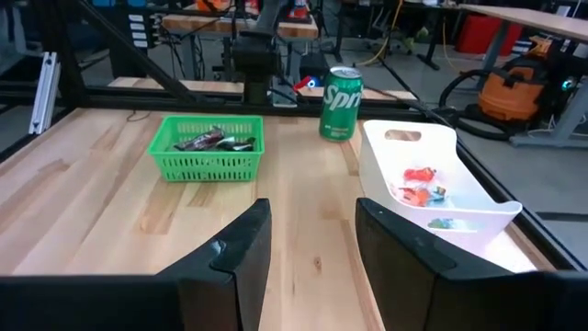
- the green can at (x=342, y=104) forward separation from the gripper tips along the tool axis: 40.7 cm
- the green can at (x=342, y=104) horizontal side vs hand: Right
